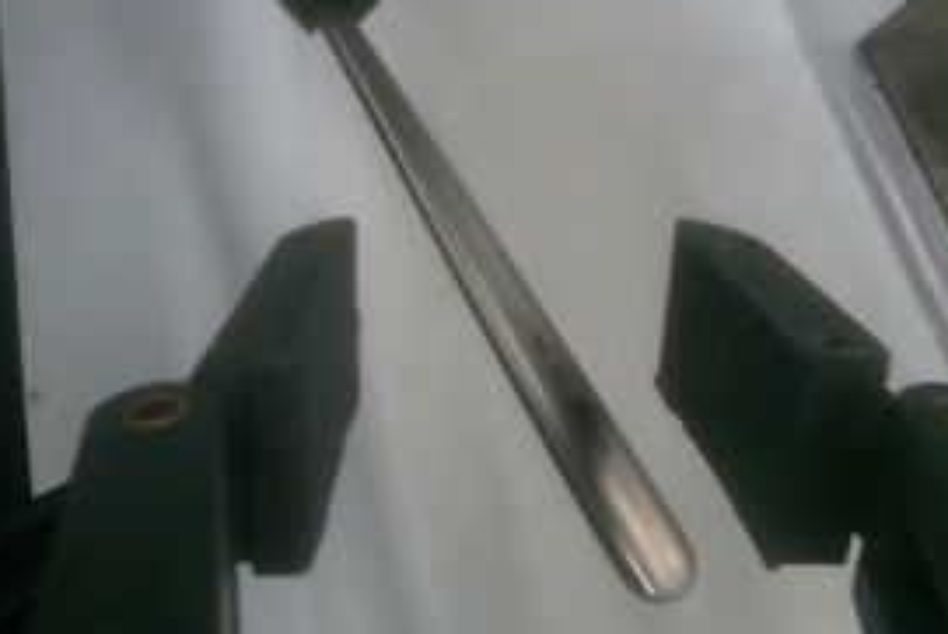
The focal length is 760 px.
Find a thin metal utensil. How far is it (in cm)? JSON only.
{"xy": [631, 520], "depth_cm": 10.0}
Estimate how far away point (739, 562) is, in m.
0.18
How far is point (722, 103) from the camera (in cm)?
23.5
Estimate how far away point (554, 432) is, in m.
0.10
